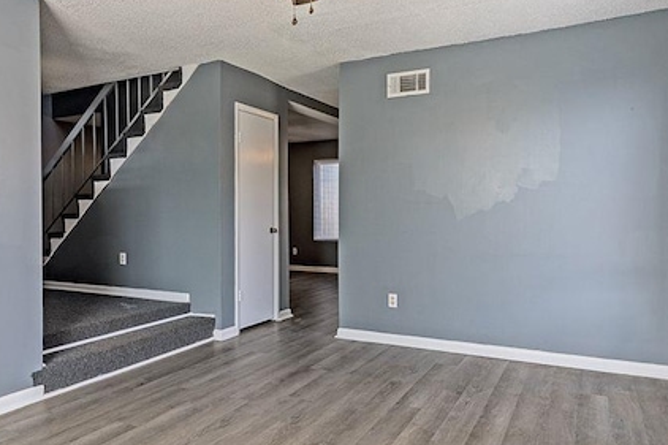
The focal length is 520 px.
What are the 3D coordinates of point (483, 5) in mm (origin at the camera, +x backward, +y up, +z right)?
(-3500, 1419, 966)

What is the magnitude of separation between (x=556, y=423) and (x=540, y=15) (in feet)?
8.64

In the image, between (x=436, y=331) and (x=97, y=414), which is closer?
(x=97, y=414)

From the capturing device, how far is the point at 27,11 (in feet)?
9.80

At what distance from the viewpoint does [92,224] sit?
532cm

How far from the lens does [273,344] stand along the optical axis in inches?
177

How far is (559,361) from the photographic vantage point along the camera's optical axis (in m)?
4.03

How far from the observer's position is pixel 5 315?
9.38 feet

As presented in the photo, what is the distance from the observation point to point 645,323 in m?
3.81

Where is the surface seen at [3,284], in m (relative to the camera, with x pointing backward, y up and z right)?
(-2.85, -0.36, -1.90)

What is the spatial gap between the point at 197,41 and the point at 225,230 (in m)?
1.63

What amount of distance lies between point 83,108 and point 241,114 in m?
2.84

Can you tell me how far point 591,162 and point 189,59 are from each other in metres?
3.33

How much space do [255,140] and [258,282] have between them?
141 cm

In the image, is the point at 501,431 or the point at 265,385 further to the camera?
the point at 265,385

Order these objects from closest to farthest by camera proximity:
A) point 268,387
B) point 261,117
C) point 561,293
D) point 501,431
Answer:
point 501,431
point 268,387
point 561,293
point 261,117

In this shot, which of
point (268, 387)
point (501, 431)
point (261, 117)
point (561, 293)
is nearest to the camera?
point (501, 431)

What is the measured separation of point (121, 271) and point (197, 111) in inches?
71.4

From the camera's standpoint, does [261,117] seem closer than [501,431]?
No

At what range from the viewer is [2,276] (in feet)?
9.31

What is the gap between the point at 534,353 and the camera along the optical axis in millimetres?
4122

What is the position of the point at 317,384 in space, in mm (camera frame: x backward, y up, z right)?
(-3499, -1074, -120)

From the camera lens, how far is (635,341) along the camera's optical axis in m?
3.84
